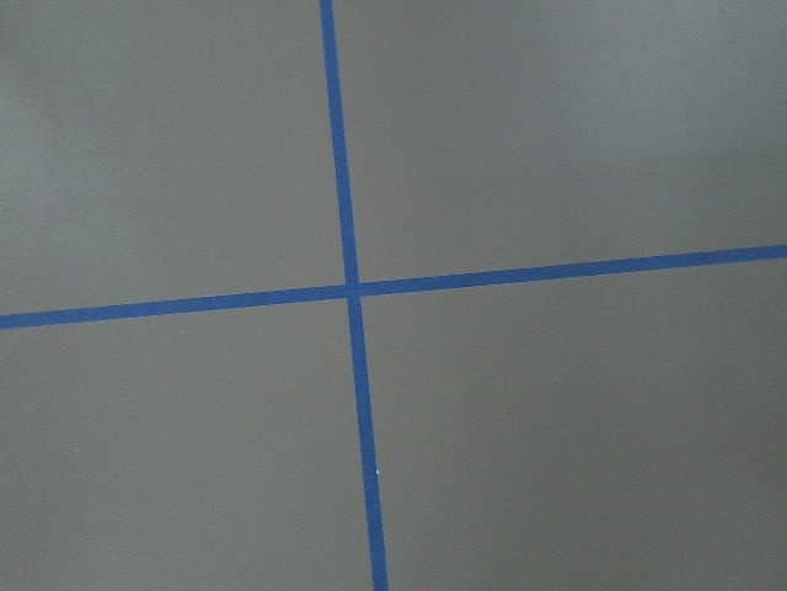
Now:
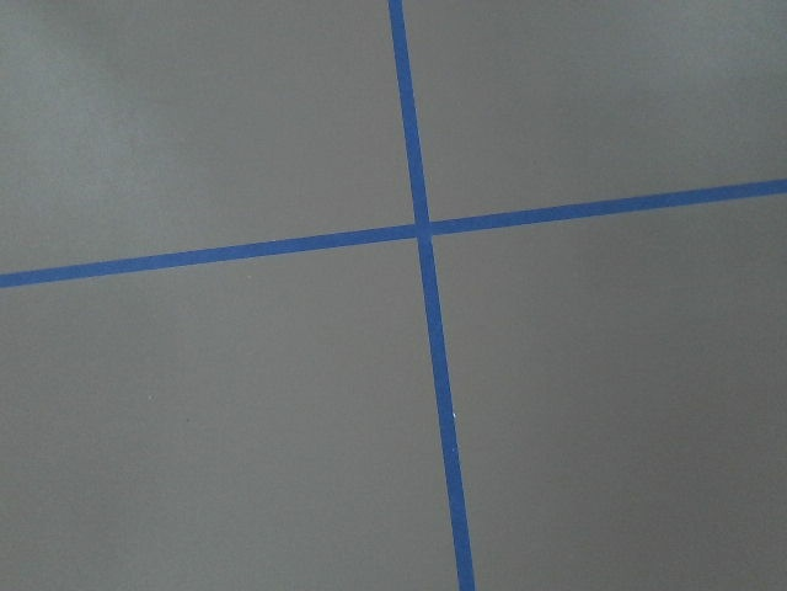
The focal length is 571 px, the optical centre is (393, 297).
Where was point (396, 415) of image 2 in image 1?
[321, 471]
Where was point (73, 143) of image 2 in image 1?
[7, 192]
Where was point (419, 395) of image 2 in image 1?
[344, 452]
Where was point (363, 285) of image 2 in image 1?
[293, 342]
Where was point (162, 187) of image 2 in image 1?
[97, 240]
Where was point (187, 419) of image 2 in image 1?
[114, 472]
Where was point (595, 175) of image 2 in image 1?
[517, 244]
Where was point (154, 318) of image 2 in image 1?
[84, 370]
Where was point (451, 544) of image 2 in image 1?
out of view
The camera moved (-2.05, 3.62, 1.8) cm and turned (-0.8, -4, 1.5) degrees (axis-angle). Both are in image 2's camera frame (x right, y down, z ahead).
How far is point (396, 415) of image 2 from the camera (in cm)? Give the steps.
Same point in image 1: (321, 471)
Lens distortion: small
Without the rotation = (321, 471) rotated by (0.8, 4, -1.5) degrees = (366, 463)
Parallax in y = 463 - 415 = 48 px
Pixels from centre = 463 - 297 = 166 px
Depth = (focal length * move down - pixels from centre * move ahead) / parallax = (571 * 3.62 - 166 * 1.8) / 48 = (2067.02 - 298.8) / 48 = 1768.22 / 48 = 36.8 cm
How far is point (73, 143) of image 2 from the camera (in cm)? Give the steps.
Same point in image 1: (7, 192)
Lens distortion: small
Without the rotation = (7, 192) rotated by (0.8, 4, -1.5) degrees = (59, 198)
Parallax in y = 198 - 143 = 55 px
Pixels from centre = 198 - 297 = -99 px
Depth = (focal length * move down - pixels from centre * move ahead) / parallax = (571 * 3.62 - (-99) * 1.8) / 55 = (2067.02 - (-178.2)) / 55 = 2245.22 / 55 = 40.8 cm
